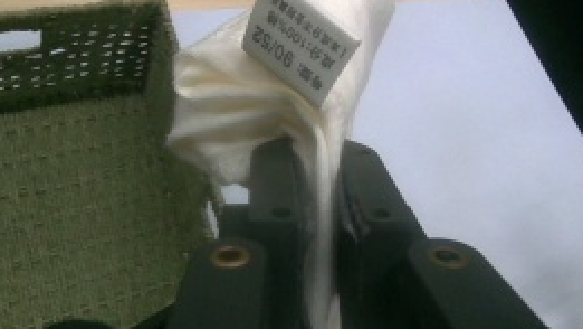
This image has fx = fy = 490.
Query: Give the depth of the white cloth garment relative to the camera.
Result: 0.106 metres.
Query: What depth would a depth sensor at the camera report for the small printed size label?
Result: 0.093 metres.
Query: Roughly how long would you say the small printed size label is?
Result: 0.021 metres.
